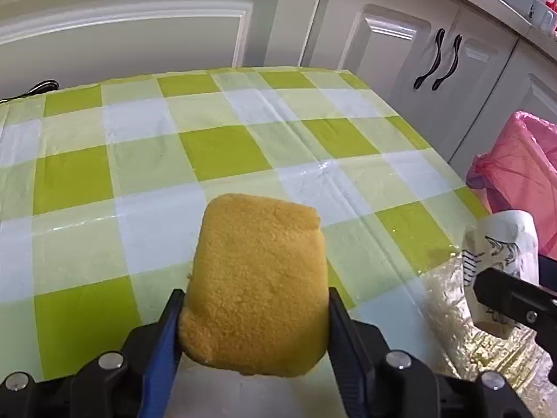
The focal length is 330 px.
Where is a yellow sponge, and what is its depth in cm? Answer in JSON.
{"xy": [255, 312], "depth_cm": 10.4}
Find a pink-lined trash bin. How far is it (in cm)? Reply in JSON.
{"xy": [536, 171], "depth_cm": 23.7}
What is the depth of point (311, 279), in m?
0.113
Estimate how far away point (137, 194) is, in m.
0.204
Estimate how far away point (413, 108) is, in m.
0.582
